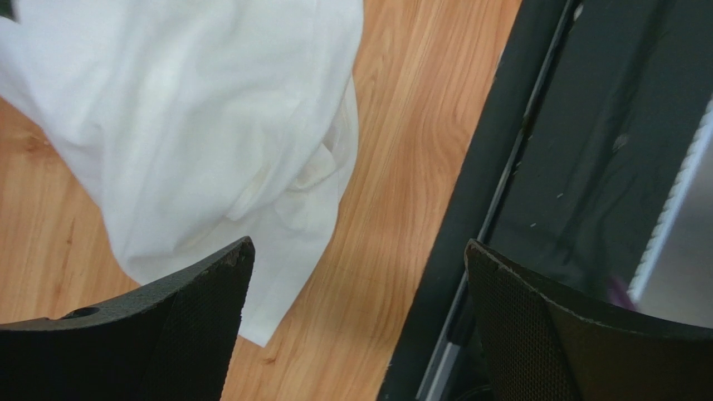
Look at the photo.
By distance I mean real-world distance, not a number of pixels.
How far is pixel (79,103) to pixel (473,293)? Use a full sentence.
Pixel (79,103) and pixel (473,293) are 240 millimeters apart.
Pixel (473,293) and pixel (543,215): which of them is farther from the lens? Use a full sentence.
For pixel (473,293) versus pixel (543,215), the deeper object is pixel (543,215).
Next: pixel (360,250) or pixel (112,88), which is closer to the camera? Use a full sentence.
Checking pixel (360,250) against pixel (112,88), the one with less depth is pixel (112,88).
